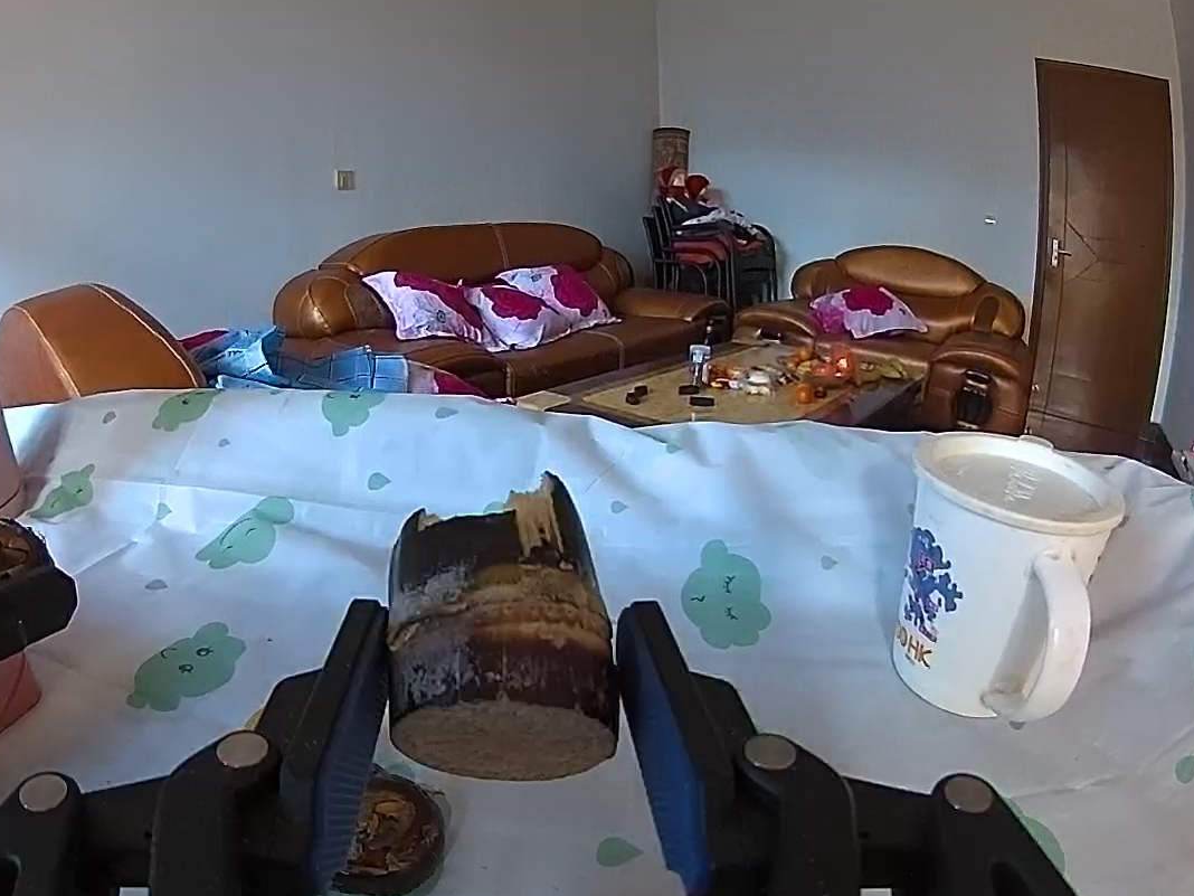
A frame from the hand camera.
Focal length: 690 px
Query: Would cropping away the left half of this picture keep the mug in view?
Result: Yes
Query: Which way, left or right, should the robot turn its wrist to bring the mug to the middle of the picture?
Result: Right
